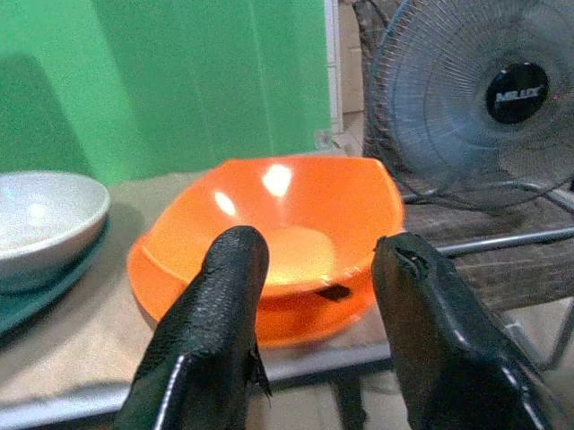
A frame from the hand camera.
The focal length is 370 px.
Which is the far one, point x=197, y=286 or point x=80, y=255?
=> point x=80, y=255
Which is closer: point x=389, y=279, point x=289, y=219?
=> point x=389, y=279
Range to point x=317, y=15, in mm? Leave out the unit.
=> 430
Has point x=303, y=72 got more than 1000 millimetres of space between it and the camera?
=> No.
